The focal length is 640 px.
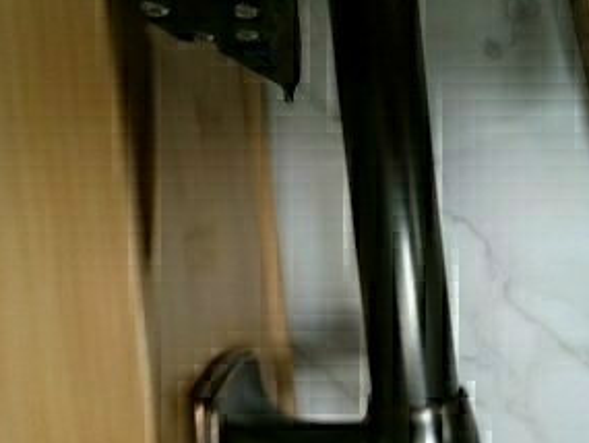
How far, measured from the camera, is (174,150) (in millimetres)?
146

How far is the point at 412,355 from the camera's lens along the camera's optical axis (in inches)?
5.86

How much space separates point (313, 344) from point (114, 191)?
14.5 centimetres

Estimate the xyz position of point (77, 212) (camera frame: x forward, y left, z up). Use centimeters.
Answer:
(12.0, 4.0, 0.2)

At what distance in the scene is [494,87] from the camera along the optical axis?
0.230 metres

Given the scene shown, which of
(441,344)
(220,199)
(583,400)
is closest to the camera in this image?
(441,344)

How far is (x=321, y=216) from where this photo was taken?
24.5 cm

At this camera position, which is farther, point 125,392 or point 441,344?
point 441,344

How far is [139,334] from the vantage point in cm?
11.9

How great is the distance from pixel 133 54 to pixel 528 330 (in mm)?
173

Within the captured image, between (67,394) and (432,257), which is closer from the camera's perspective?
(67,394)

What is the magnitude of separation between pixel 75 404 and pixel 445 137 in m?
0.162

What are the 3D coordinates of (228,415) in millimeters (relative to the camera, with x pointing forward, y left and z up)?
(149, 15, -45)

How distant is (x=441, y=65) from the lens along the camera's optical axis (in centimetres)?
23.3

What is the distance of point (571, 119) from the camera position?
0.225 meters

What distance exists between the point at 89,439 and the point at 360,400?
0.469 ft

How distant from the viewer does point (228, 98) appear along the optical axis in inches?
7.76

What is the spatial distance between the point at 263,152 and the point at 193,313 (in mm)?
102

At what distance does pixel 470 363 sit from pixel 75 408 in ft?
0.518

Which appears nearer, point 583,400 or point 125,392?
point 125,392

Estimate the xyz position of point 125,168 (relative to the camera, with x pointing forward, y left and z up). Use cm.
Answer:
(11.9, 3.1, 1.0)

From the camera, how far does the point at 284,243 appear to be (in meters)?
0.248

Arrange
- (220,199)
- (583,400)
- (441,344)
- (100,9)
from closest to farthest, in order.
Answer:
1. (100,9)
2. (441,344)
3. (220,199)
4. (583,400)
